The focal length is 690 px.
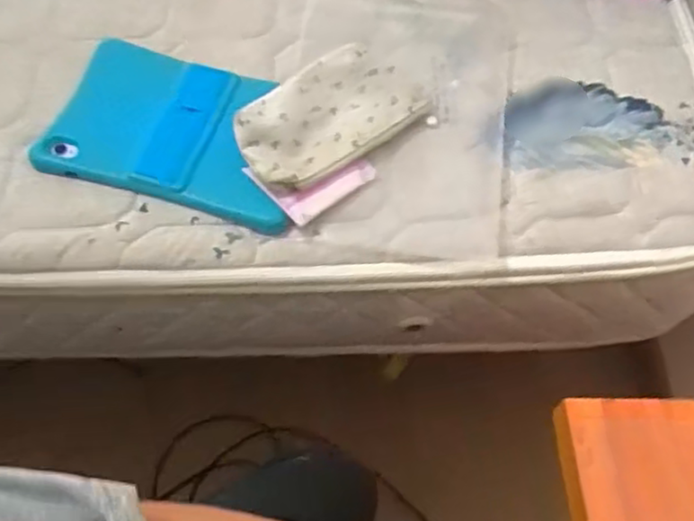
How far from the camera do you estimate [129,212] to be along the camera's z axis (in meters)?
0.664

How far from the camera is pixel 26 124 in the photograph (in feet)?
2.355

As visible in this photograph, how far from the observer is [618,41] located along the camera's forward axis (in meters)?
0.803

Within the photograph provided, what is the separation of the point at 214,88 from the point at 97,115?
0.123 meters

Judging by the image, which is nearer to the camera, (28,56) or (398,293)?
(398,293)

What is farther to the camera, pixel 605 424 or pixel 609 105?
pixel 609 105

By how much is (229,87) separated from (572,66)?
380 mm

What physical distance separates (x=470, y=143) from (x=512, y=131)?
49 millimetres

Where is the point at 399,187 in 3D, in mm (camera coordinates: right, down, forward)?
(53, -73, 691)

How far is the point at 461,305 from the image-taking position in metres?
0.693

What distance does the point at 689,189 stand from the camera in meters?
0.687

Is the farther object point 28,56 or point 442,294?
point 28,56

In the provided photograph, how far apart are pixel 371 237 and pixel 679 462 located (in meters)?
0.354

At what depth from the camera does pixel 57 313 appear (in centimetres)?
68.5

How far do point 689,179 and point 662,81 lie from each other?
13.7 centimetres

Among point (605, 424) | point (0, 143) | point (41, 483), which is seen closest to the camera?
point (41, 483)

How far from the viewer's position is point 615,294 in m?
0.680

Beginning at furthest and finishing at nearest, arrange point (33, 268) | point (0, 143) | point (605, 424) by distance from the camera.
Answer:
point (0, 143) > point (33, 268) > point (605, 424)

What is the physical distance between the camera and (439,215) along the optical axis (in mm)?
679

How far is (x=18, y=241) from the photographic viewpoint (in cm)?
64.4

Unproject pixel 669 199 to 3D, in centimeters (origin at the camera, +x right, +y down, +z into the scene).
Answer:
(31.7, -6.0, 68.0)

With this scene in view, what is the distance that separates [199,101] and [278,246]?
0.189 meters

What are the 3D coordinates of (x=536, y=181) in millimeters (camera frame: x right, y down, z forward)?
(191, -80, 695)
